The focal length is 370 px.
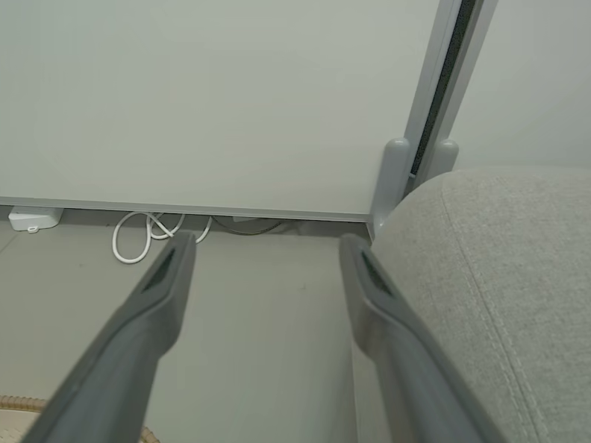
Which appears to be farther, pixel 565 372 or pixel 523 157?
pixel 523 157

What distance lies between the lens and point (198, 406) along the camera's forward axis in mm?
486

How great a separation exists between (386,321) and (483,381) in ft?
0.527

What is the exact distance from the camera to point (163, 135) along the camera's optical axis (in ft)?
1.970

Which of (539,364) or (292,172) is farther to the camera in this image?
(292,172)

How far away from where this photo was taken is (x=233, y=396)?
500 millimetres

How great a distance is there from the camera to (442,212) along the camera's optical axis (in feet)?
1.018

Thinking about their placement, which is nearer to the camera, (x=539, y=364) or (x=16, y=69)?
(x=539, y=364)

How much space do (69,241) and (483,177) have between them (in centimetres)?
73.0

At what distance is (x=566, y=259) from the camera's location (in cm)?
23.5

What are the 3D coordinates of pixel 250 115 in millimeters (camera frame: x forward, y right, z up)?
(581, -74, 170)

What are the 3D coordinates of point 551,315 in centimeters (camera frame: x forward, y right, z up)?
(20.7, 14.1, -5.2)

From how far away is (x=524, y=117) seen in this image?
58.9 cm

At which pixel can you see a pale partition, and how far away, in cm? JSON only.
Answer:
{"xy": [130, 86], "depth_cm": 54.9}

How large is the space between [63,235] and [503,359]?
78.7 centimetres

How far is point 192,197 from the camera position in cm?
68.2

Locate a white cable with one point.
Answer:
(145, 231)

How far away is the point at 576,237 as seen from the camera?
0.820 feet
